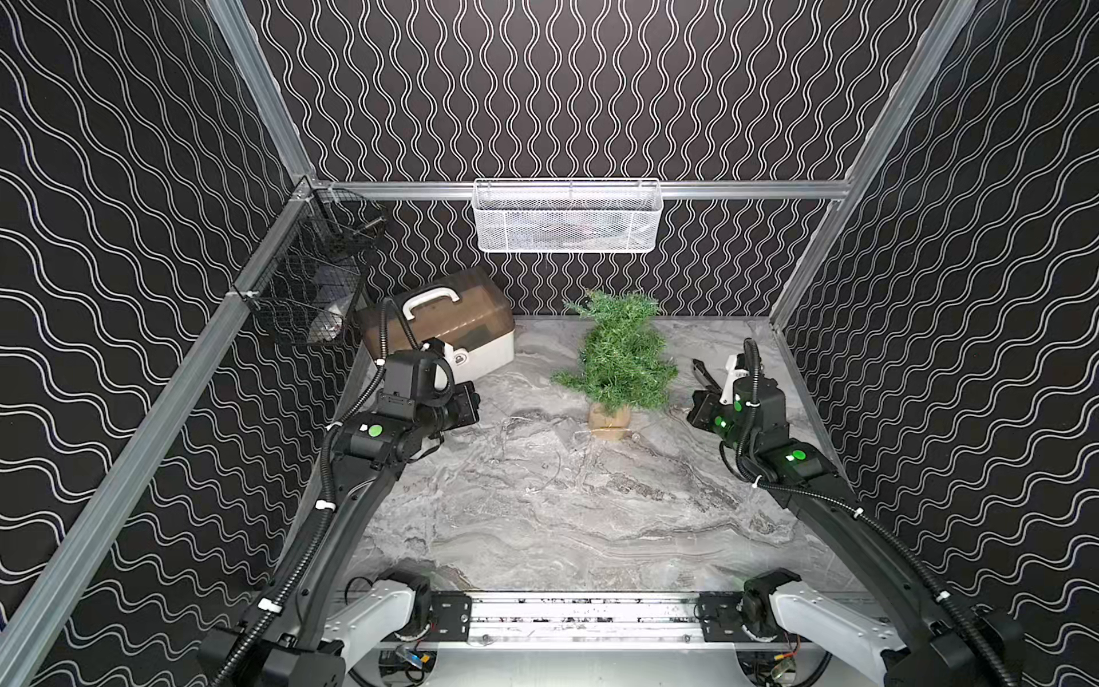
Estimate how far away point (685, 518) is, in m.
0.88
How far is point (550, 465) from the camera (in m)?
0.95
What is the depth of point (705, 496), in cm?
90.4
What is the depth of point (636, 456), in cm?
96.3
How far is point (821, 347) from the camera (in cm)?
107.8
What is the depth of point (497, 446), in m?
0.97
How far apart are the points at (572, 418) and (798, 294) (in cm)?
71.8
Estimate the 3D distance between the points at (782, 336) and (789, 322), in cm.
4.5
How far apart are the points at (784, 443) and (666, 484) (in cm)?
36.0
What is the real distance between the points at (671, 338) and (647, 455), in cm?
37.1
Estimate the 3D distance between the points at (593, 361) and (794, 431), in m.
0.55
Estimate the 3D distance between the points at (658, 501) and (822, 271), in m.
0.72
